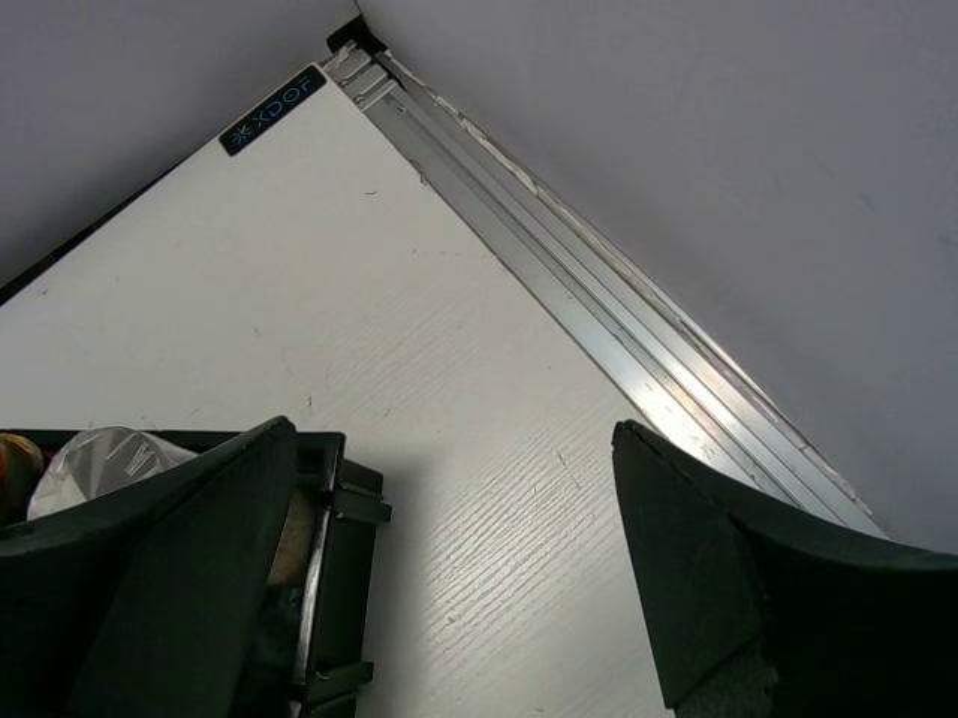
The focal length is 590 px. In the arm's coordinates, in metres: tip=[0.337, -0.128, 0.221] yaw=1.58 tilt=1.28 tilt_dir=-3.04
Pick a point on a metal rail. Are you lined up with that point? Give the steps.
Metal rail: pixel (600, 298)
Going straight down, the gripper lands at: (571, 528)
Error right in the picture: about 0.025 m
Error up in the picture: about 0.155 m
Picture right, in the arm's axes = (cos(yaw), sin(yaw)) = (cos(1.58), sin(1.58)) = (-0.009, 1.000)
Picture up, in the arm's axes = (-sin(yaw), cos(yaw)) = (-1.000, -0.009)
Move = error right * picture right + error up * picture up = 0.025 * (-0.009, 1.000) + 0.155 * (-1.000, -0.009) = (-0.155, 0.024) m
Goal = tip + move = (0.337, -0.128) + (-0.155, 0.024) = (0.182, -0.104) m
Length of the move = sqrt((-0.155)^2 + 0.024^2) = 0.157 m
Lined up (within 0.02 m)? 0.157 >= 0.02, so no
